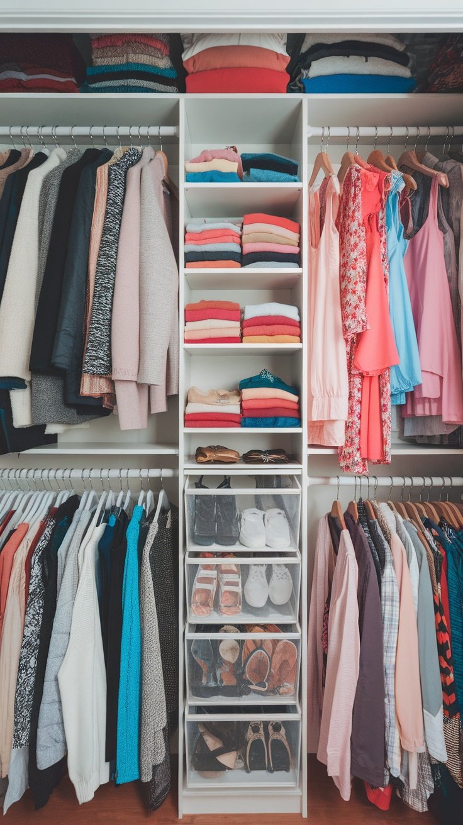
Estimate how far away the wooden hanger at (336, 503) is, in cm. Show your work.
Edges: (337, 476), (344, 530)
Physical span ~ 19.5 cm
Span in the image = sqrt((344 - 337)**2 + (530 - 476)**2) = 54 px
Focal length ~ 450 px
Distance = focal length * physical span / span in the image = 450 * 19.5 / 54 = 162.5 cm
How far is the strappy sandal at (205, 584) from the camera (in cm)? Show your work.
Edges: (210, 552), (199, 617)
Physical span ~ 22.3 cm
Span in the image = sqrt((210 - 199)**2 + (617 - 552)**2) = 66 px
Distance = focal length * physical span / span in the image = 450 * 22.3 / 66 = 152.0 cm
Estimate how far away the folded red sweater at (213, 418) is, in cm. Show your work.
Edges: (184, 416), (241, 419)
Physical span ~ 19.7 cm
Span in the image = sqrt((241 - 184)**2 + (419 - 416)**2) = 57 px
Distance = focal length * physical span / span in the image = 450 * 19.7 / 57 = 155.5 cm
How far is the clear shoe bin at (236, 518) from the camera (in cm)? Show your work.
Edges: (185, 511), (301, 511)
Physical span ~ 39.4 cm
Span in the image = 301 - 185 = 116 px
Distance = focal length * physical span / span in the image = 450 * 39.4 / 116 = 152.8 cm
